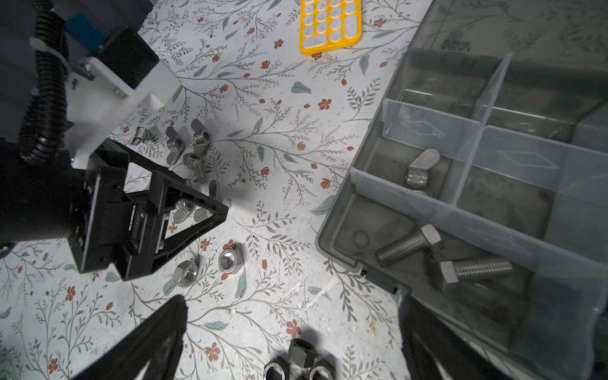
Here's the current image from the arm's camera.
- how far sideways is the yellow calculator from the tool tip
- 0.057 m to the right
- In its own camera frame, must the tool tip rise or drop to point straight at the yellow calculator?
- Up
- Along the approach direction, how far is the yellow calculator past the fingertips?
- About 0.304 m
